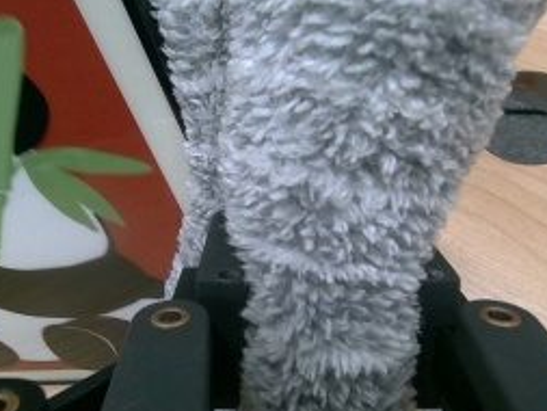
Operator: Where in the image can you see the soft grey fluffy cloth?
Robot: (342, 176)
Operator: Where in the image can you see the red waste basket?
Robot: I'd need a view that shows the red waste basket, and this one doesn't.
